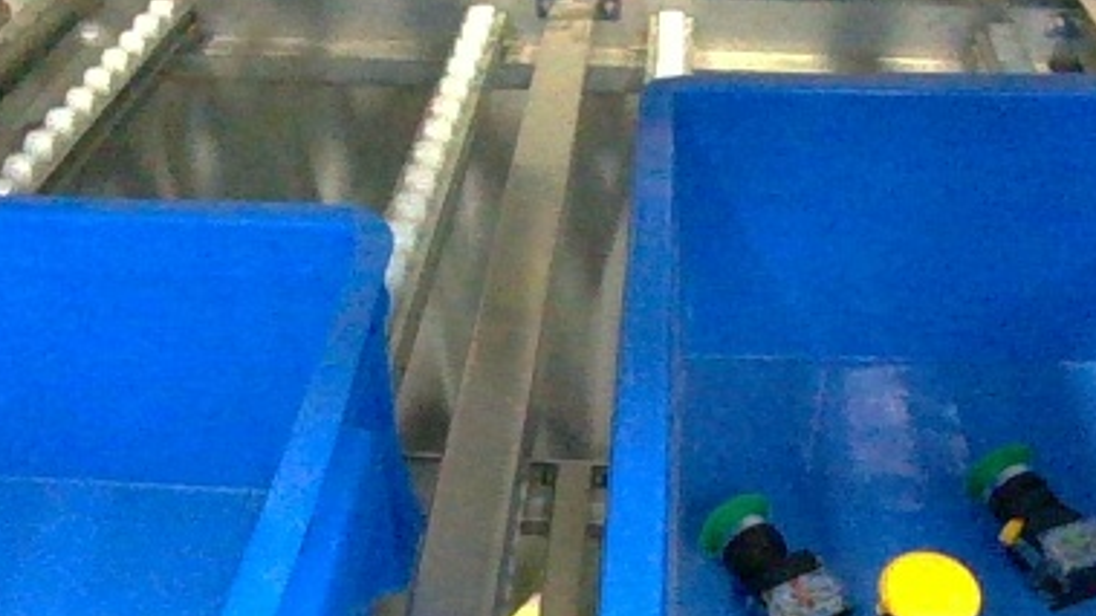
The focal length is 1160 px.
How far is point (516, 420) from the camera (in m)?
0.540
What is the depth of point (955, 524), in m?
0.579
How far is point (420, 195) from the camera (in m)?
0.757
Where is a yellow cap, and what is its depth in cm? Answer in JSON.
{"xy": [926, 591], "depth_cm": 47.5}
